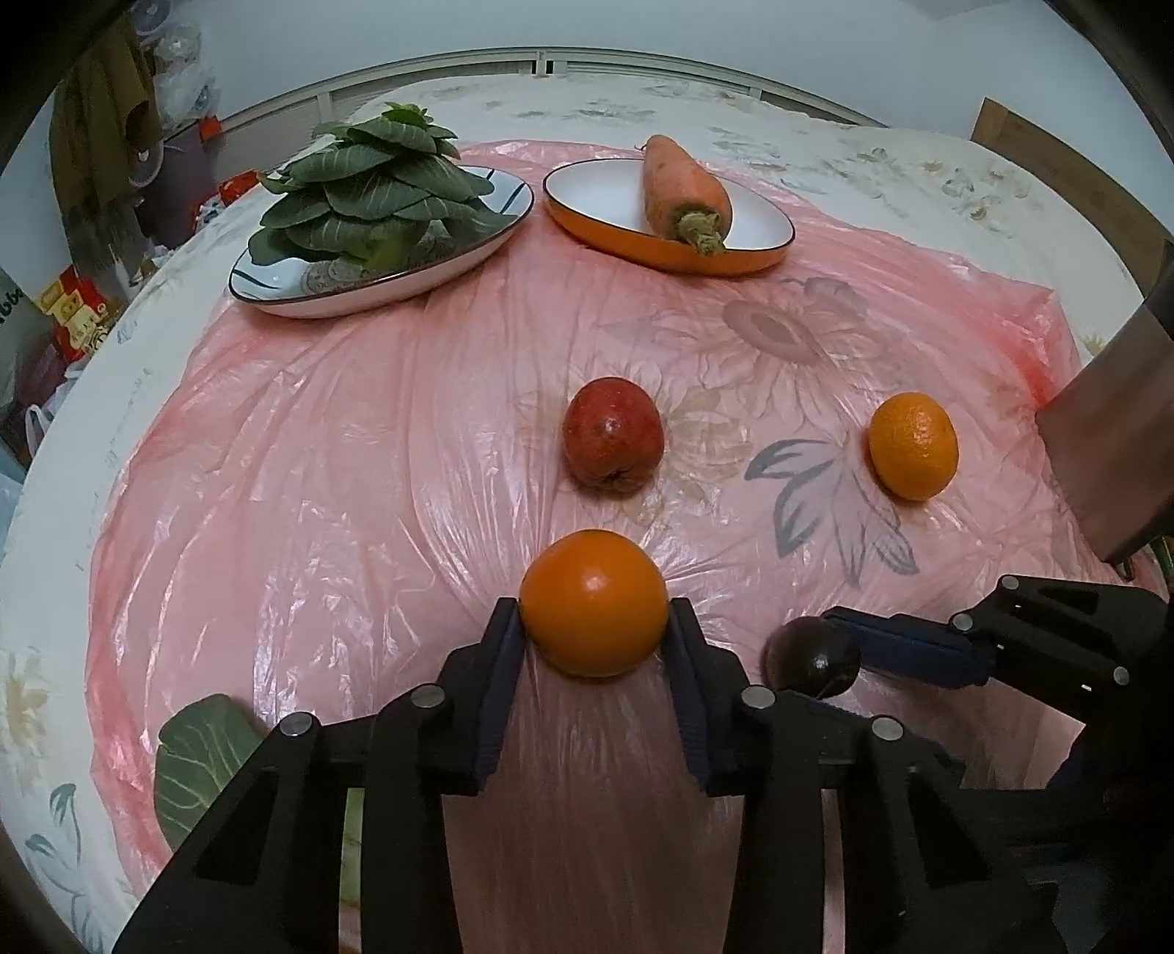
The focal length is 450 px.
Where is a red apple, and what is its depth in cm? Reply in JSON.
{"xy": [613, 434], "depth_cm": 12.5}
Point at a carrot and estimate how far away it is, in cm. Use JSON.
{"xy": [683, 195], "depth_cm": 19.5}
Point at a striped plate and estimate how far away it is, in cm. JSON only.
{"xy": [441, 268], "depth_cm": 17.8}
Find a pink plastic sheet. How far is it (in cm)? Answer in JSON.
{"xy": [294, 456], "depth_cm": 12.8}
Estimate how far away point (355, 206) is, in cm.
14.8
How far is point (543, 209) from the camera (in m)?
0.245
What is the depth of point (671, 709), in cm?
10.6
